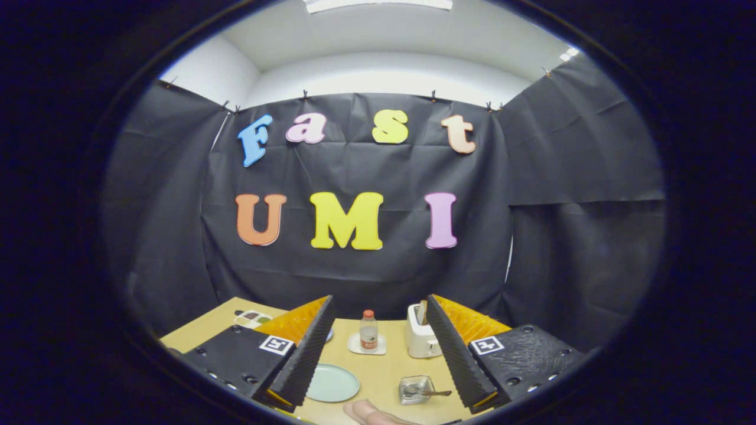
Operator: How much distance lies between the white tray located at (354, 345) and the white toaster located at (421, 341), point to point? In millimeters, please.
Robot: 276
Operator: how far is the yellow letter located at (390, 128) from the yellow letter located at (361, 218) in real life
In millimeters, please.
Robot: 582
